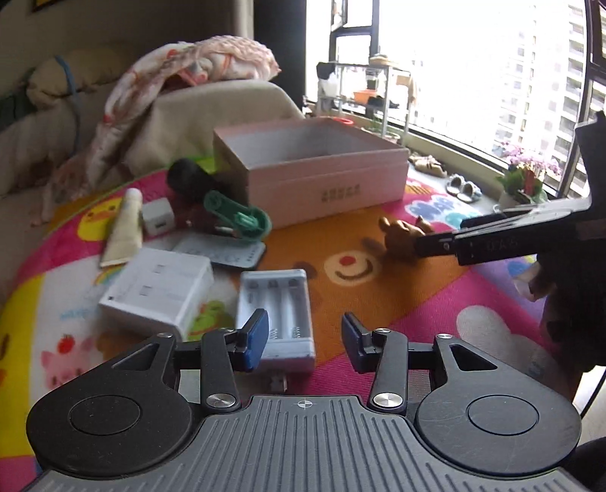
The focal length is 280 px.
Between the surface at <444, 328> and the surface at <397, 129>, what's the distance?
approximately 244.6 cm
Depth of the surface at <140, 149> from the viewer?
approximately 39.4 cm
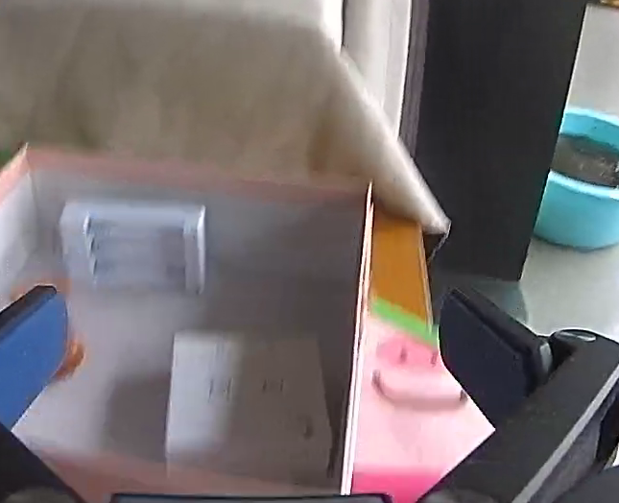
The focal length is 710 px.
Between the surface at <446, 60> and the surface at <395, 179>, what's the distance?
approximately 57.1 cm
Depth of the surface at <179, 353> from the viewer?
approximately 32.3 cm
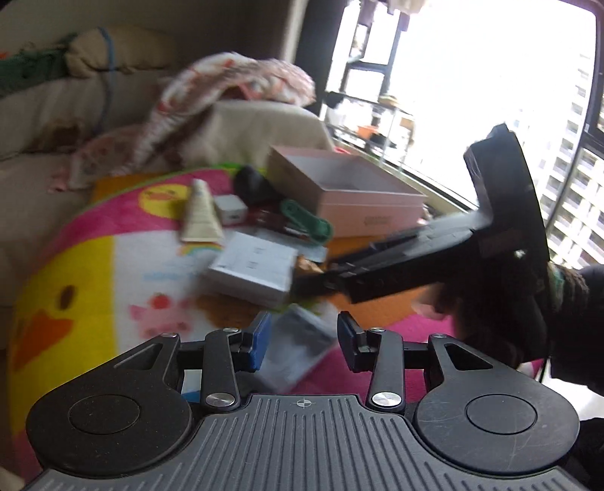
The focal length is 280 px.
Between the surface at <219, 266> and the surface at <361, 242>, what's the distance?
approximately 21.0 cm
Depth of the surface at <505, 49> from the viewer?
approximately 146.3 cm
